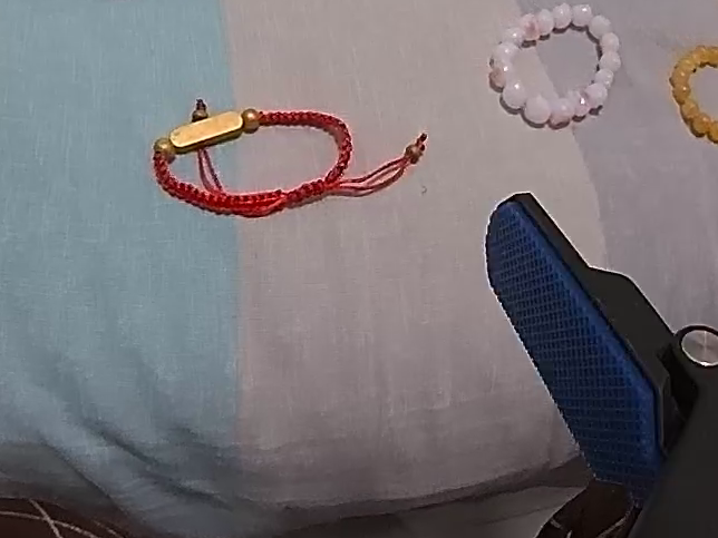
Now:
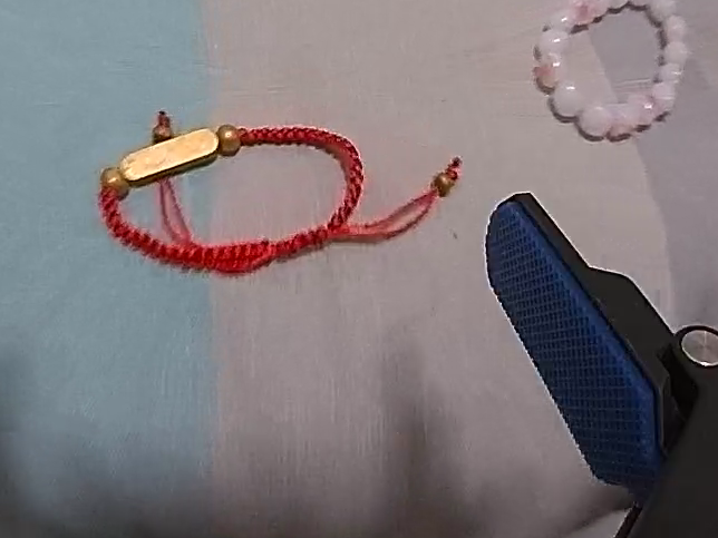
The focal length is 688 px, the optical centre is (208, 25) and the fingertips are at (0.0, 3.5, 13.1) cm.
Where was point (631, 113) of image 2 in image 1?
[568, 106]
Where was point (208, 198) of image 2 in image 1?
[235, 161]
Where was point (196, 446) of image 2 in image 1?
[226, 353]
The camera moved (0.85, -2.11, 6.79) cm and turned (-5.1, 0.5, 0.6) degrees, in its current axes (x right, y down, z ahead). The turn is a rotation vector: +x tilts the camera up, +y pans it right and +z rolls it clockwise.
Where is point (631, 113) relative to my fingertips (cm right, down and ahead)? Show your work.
Same point in image 1: (568, 106)
Lens distortion: large, but it mostly cancels out here
With the camera's turn undone = (568, 106) rotated by (5.1, -0.5, -0.6) degrees = (559, 40)
Parallax in y = 40 − 113 = -73 px
Pixels from centre = 40 − 25 = 15 px
Depth = (focal length × move down − pixels from centre × move ahead) ÷ parallax = (688 × (-2.11) − 15 × 6.79) ÷ (-73) = (-1451.68 − 101.85) ÷ (-73) = -1553.53 ÷ (-73) = 21.3 cm
Right of the camera ≈ 15.3 cm
Down from the camera ≈ 3.2 cm
Offset = (right, down, depth) − fingertips = (15.3, 3.2, 21.3) − (0.0, 3.5, 13.1) = (15.3, -0.3, 8.2) cm
Between the fingers? no
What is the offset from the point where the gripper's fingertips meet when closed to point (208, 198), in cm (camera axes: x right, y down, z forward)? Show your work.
Same point in image 1: (235, 161)
Lens distortion: small
With the camera's turn undone = (235, 161) rotated by (5.1, -0.5, -0.6) degrees = (230, 98)
Parallax in y = 98 − 198 = -100 px
Pixels from centre = 98 − 25 = 73 px
Depth = (focal length × move down − pixels from centre × move ahead) ÷ parallax = (688 × (-2.11) − 73 × 6.79) ÷ (-100) = (-1451.68 − 495.67) ÷ (-100) = -1947.35 ÷ (-100) = 19.5 cm
Right of the camera = (x − centre x) × depth ÷ focal length = (208 − 208) × 19.5 ÷ 688 = 0.0 cm
Down from the camera = (y − centre y) × depth ÷ focal length = (198 − 25) × 19.5 ÷ 688 = 4.9 cm
Offset = (right, down, depth) − fingertips = (0.0, 4.9, 19.5) − (0.0, 3.5, 13.1) = (0.0, 1.4, 6.4) cm
Between the fingers? no
